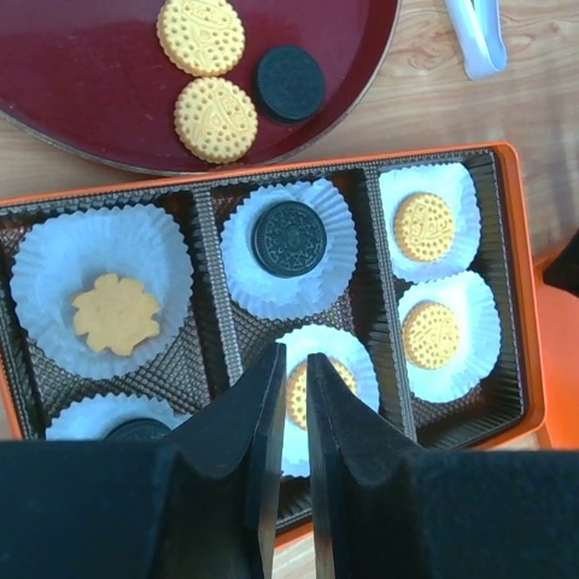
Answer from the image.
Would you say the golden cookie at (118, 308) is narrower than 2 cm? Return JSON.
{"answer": false}

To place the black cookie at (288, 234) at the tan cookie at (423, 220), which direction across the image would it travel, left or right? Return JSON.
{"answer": "right"}

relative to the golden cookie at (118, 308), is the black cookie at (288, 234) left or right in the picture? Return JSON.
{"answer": "right"}

